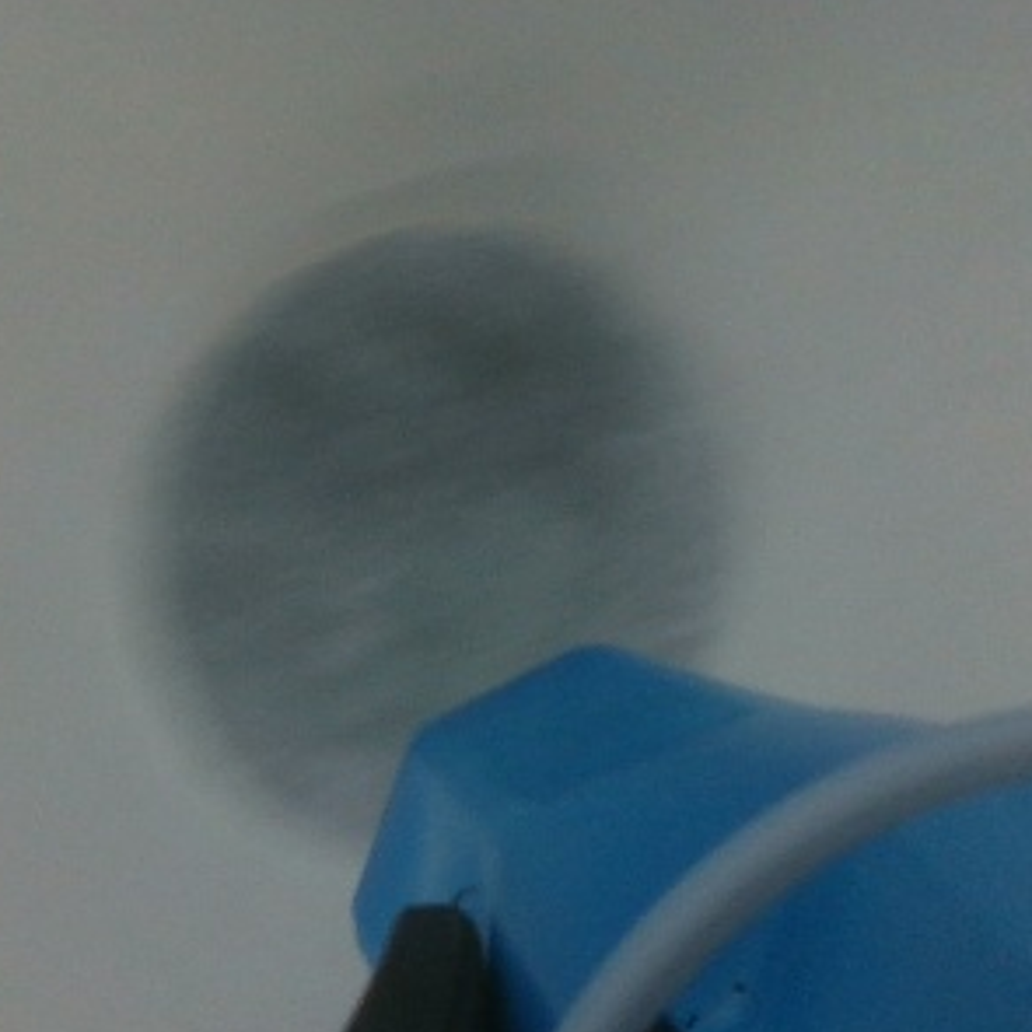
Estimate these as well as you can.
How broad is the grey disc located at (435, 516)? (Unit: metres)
0.087 metres wide.
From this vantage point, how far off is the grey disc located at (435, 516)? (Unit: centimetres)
I'd estimate 22.3 centimetres.
